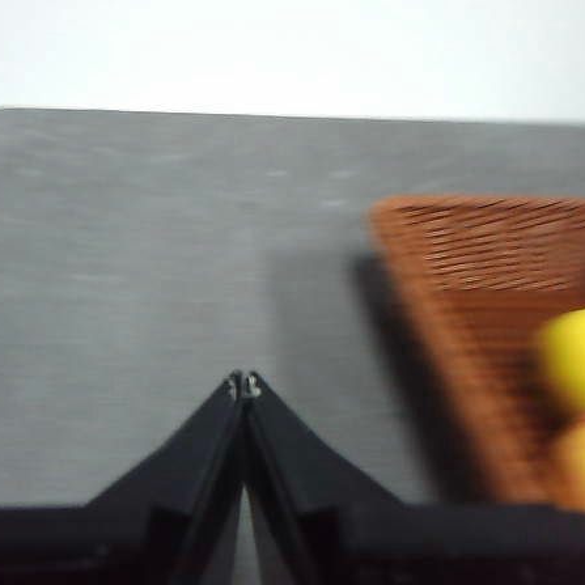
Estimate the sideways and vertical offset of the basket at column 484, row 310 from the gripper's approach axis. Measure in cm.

15 centimetres right; 8 centimetres down

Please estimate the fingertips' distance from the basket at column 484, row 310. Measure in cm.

29 centimetres

